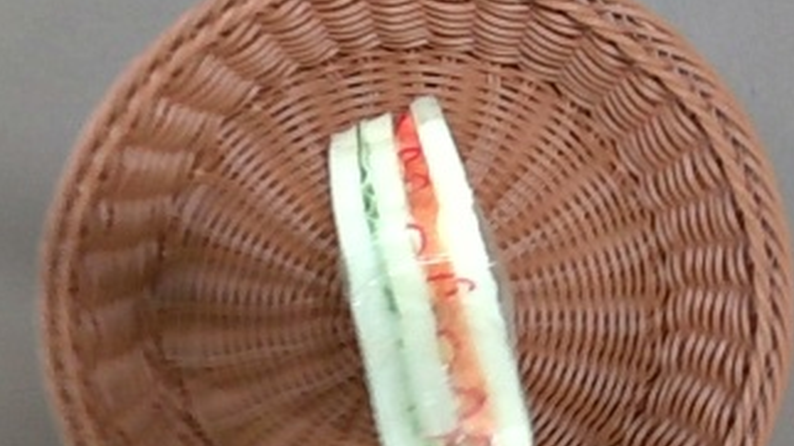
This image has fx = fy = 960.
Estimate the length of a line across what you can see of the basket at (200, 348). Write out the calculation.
Actual size ≈ 28.8 cm
Edge pixels: (43, 301), (790, 301)
Apparent size = 790 - 43 = 747 px
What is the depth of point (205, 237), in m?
0.41
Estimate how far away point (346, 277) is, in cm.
34.5
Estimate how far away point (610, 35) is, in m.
0.34
